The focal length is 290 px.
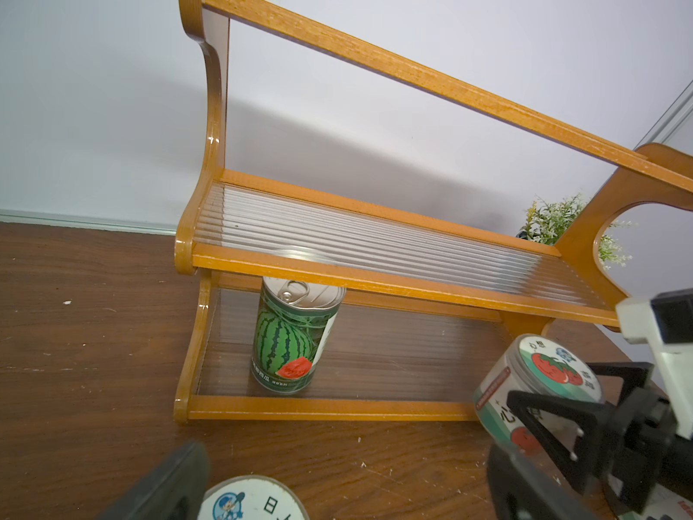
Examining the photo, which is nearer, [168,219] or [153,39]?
[153,39]

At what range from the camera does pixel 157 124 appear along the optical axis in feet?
1.322

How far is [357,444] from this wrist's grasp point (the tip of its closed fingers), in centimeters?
24.1

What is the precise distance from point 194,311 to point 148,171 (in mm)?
215

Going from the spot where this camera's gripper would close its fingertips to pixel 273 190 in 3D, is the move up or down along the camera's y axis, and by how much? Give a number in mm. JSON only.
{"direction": "up", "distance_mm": 124}

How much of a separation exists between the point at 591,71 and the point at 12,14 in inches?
31.33

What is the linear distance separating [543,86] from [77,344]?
29.40 inches

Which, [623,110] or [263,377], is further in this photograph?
[623,110]

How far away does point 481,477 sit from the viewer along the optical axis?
305 mm

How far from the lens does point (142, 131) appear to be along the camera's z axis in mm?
404

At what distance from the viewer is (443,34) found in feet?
1.425

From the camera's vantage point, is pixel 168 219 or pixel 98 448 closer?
pixel 98 448

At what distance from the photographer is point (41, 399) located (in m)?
0.251

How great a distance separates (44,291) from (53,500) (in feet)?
0.735

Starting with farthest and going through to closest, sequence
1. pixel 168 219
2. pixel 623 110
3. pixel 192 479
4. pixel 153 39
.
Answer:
pixel 623 110, pixel 168 219, pixel 153 39, pixel 192 479

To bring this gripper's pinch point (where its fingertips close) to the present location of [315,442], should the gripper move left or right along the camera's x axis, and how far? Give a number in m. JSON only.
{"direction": "left", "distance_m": 0.030}

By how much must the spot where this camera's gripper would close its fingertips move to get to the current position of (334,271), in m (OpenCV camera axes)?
(-0.009, -0.047, 0.145)

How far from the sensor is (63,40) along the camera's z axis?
338 millimetres

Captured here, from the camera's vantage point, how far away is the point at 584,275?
0.391 metres

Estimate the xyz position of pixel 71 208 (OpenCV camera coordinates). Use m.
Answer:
(-0.404, -0.070, 0.430)

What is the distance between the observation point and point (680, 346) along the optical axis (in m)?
0.201

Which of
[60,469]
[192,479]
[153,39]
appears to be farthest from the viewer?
[153,39]

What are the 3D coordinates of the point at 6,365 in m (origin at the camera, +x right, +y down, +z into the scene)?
(-0.321, 0.092, 0.264)

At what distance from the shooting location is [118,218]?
45.5cm

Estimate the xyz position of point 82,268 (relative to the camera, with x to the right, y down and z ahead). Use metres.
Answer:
(-0.337, 0.011, 0.369)

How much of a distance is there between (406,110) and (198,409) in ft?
1.550

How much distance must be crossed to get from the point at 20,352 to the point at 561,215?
73.4 centimetres
